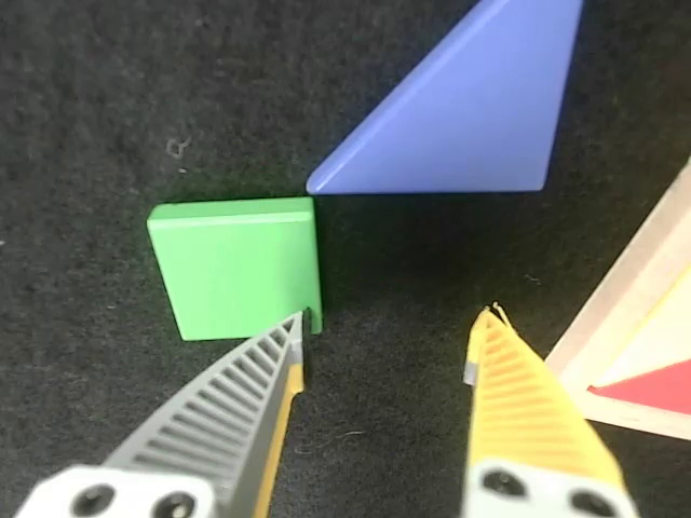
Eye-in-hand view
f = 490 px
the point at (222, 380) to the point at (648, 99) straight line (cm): 10
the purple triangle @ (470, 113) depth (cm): 9
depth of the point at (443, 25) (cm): 9
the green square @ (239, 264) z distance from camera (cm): 11
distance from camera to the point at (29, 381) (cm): 15
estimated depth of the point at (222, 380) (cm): 10
